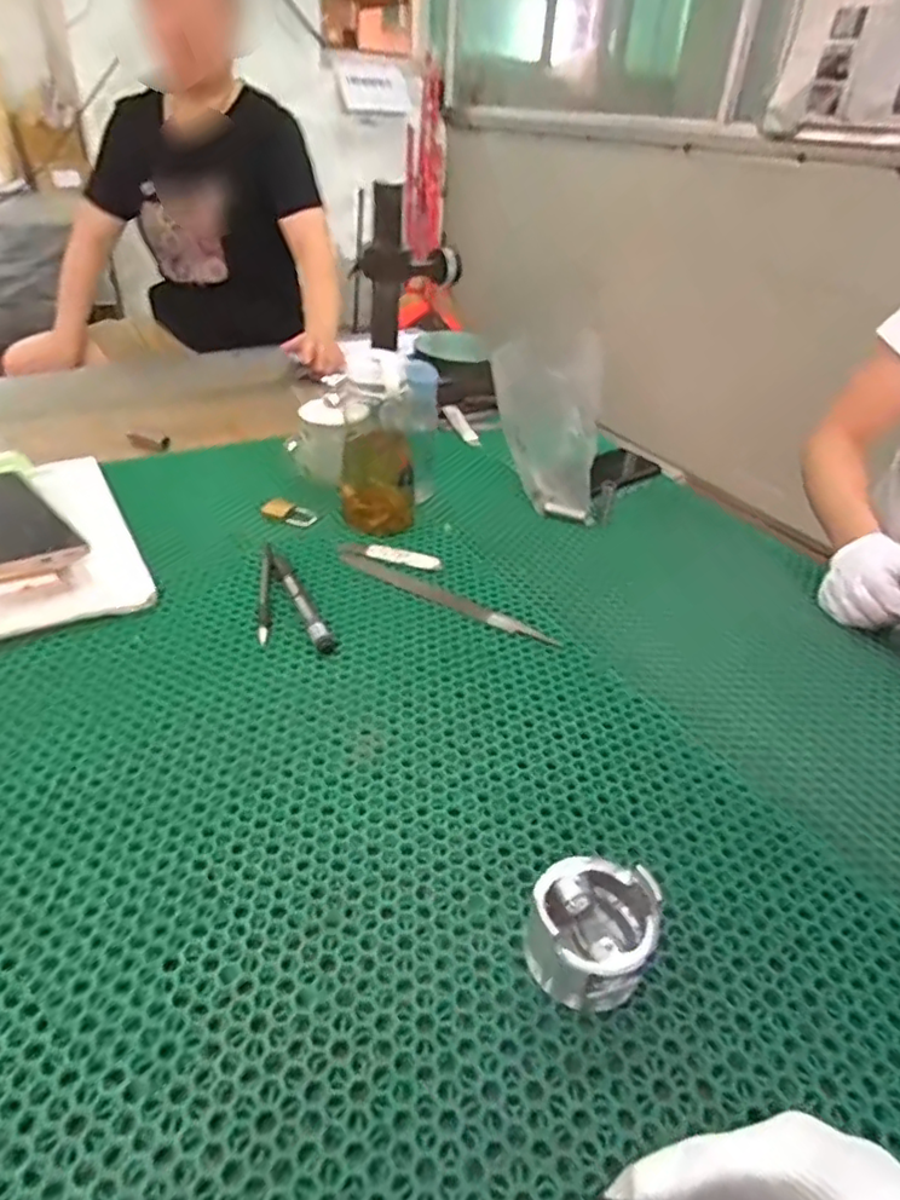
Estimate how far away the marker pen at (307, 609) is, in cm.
62.6
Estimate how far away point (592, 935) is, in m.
0.349
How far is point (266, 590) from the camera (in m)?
0.645
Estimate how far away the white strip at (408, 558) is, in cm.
71.4
